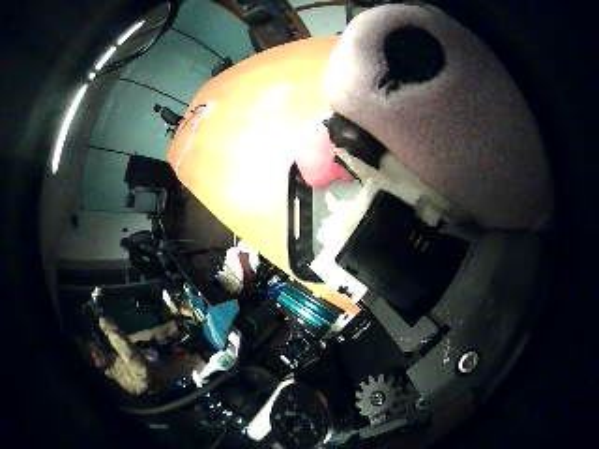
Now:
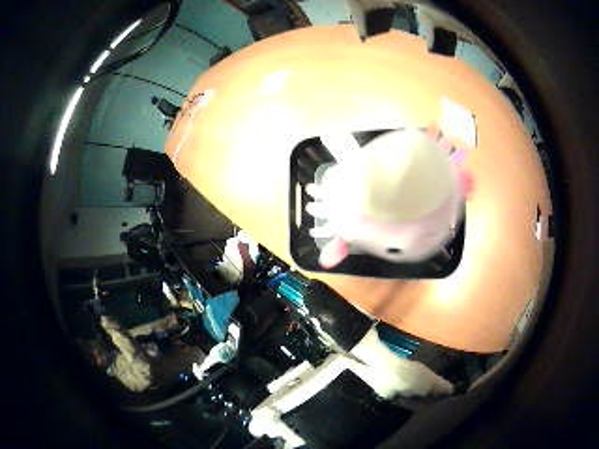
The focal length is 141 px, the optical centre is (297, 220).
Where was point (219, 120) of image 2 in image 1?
[221, 132]
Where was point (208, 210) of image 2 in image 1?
[209, 220]
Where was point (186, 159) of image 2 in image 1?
[187, 169]
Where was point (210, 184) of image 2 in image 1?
[212, 195]
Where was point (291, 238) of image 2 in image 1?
[289, 249]
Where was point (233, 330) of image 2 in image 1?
[232, 338]
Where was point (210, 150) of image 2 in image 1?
[212, 162]
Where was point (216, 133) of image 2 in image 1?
[218, 145]
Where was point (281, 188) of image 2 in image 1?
[280, 202]
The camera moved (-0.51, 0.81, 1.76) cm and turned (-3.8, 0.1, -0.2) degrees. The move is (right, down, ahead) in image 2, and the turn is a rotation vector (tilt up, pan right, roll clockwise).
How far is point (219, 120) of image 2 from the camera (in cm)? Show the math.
Same point in image 1: (221, 132)
Lens distortion: too large to triangulate
Depth by eye ≈ 65.8 cm
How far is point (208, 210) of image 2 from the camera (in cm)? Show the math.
Same point in image 1: (209, 220)
Lens distortion: too large to triangulate
Depth by eye ≈ 209.5 cm
